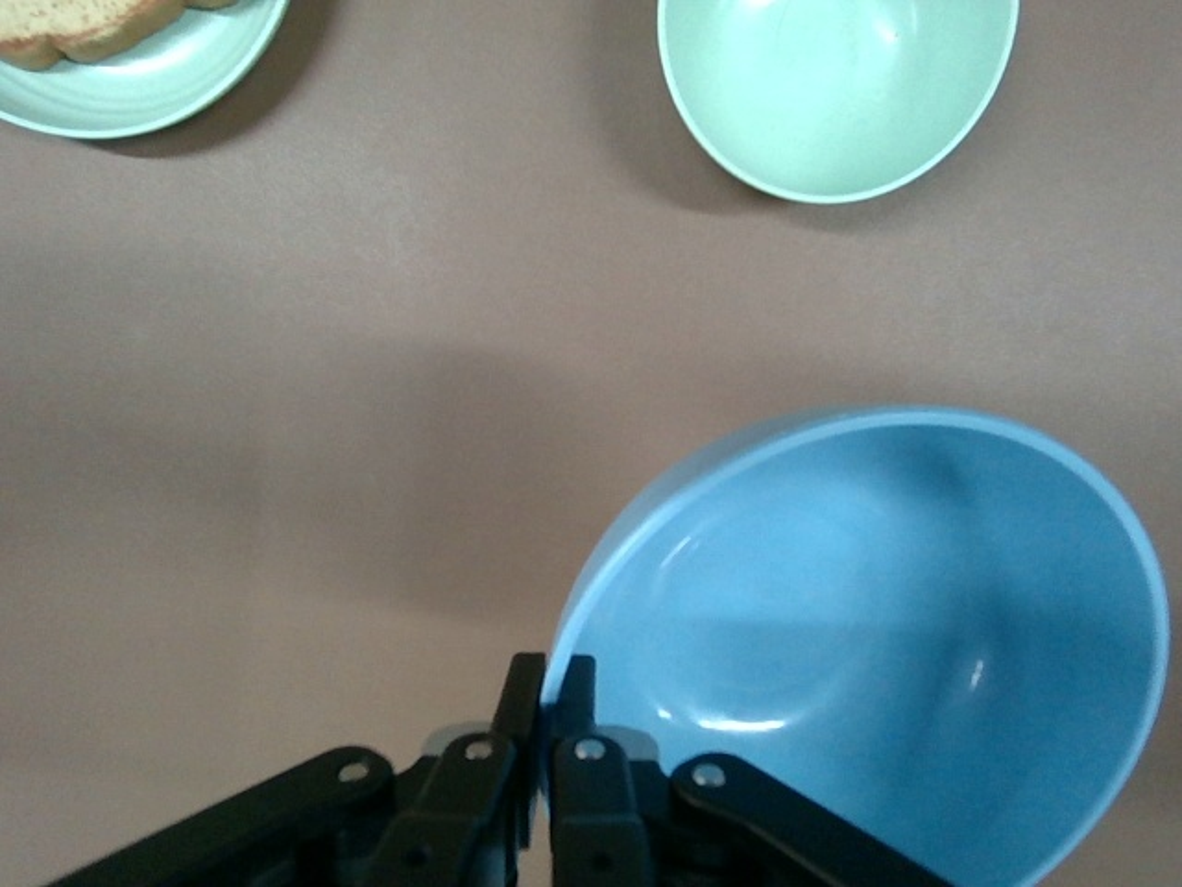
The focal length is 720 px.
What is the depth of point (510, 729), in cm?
12.8
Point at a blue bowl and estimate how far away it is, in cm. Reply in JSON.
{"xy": [900, 605], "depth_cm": 18.8}
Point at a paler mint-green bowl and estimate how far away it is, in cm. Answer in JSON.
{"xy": [822, 100], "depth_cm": 31.4}
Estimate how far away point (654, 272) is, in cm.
34.2
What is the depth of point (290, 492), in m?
0.368
